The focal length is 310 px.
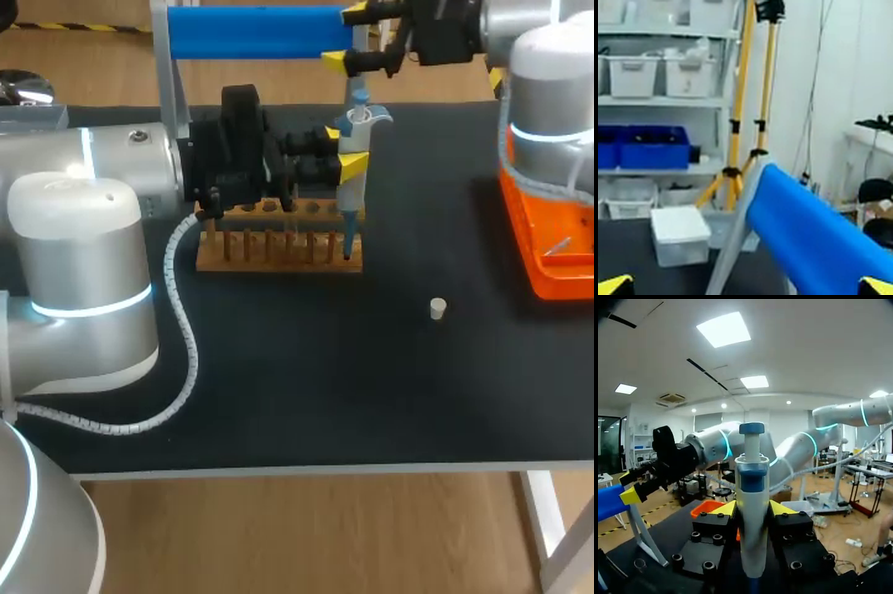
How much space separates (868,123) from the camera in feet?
7.463

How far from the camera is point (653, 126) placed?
2255 millimetres

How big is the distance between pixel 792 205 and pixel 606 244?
50.0cm

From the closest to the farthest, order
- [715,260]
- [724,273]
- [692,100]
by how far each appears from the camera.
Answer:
[724,273] → [715,260] → [692,100]

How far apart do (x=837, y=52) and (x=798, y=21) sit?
45.9 centimetres

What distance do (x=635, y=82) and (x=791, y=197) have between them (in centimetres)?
155.2

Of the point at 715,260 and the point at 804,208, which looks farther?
the point at 715,260

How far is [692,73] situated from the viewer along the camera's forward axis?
67.77 inches

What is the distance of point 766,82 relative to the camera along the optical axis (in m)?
2.039

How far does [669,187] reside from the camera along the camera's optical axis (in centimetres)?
227.8

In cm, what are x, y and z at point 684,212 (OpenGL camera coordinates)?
(-13.0, -13.8, -65.1)

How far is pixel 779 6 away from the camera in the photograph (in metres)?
1.819

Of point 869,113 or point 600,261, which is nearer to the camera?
point 600,261

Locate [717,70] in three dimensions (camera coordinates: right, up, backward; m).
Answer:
(-0.205, 0.564, -2.234)

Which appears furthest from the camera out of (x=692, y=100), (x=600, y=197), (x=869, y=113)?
(x=869, y=113)

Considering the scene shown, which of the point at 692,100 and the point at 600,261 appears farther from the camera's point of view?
the point at 692,100

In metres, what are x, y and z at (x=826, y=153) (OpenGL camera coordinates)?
(0.749, -0.048, -2.816)

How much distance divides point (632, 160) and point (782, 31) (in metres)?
1.544

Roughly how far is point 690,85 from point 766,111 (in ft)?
1.918

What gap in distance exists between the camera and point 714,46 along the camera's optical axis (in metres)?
2.155

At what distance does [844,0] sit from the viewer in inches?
99.34

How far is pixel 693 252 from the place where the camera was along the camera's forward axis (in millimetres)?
571

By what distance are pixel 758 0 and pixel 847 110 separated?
136.0 cm
